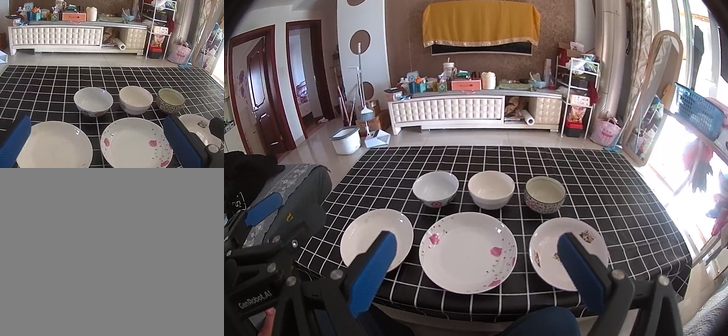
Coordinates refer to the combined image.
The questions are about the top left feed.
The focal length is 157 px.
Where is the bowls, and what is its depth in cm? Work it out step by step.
Location: (93, 101)
Opposite edges: (74, 102), (113, 102)
Span in pixels = 113 - 74 = 39 px
Actual span ~ 11.6 cm
Distance from the camera = focal length * actual span / span in pixels = 157 * 11.6 / 39 = 46.7 cm
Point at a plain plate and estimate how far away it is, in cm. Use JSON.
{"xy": [55, 150], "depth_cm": 33.6}
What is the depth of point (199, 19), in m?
1.837
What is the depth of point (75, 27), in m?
1.762
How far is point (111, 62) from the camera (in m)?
1.845
